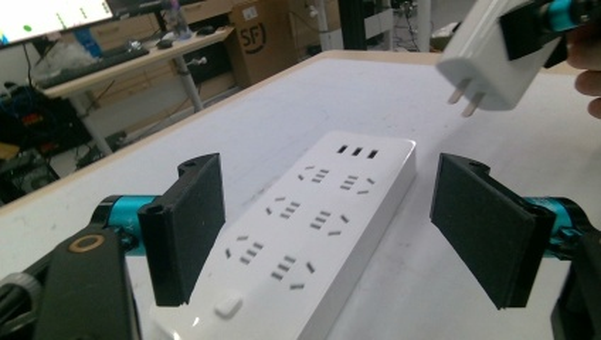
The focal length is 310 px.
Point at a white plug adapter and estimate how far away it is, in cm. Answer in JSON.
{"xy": [489, 78], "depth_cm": 15.8}
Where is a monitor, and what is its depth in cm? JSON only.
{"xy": [34, 17], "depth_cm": 124.3}
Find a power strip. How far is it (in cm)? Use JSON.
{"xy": [291, 255], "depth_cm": 18.2}
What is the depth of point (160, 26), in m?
1.715
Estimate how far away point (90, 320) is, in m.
0.045
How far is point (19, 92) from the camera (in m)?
2.072
